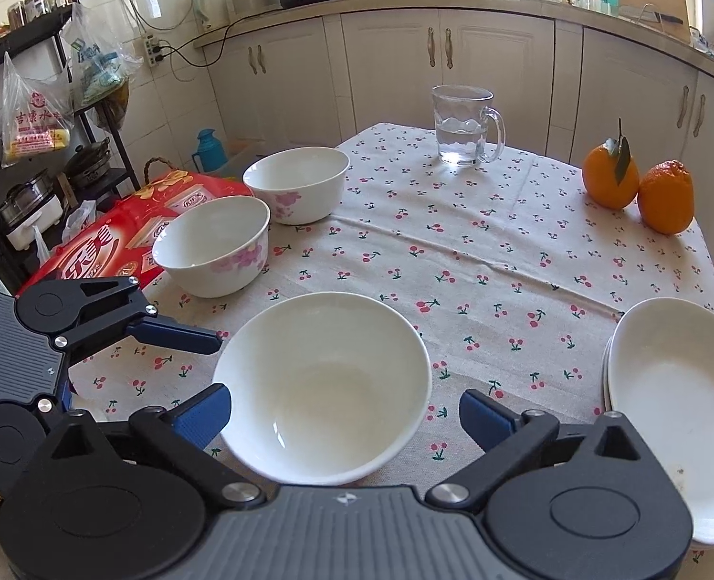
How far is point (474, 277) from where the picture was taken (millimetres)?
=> It's roughly 282 millimetres from the lens.
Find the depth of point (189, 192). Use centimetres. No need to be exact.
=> Approximately 53 centimetres.
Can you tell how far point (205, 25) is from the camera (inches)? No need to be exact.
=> Roughly 50 inches.
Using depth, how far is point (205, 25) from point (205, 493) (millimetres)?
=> It's about 1943 millimetres.
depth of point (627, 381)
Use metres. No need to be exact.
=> Its depth is about 0.19 metres.
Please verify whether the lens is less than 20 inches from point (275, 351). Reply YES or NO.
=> YES
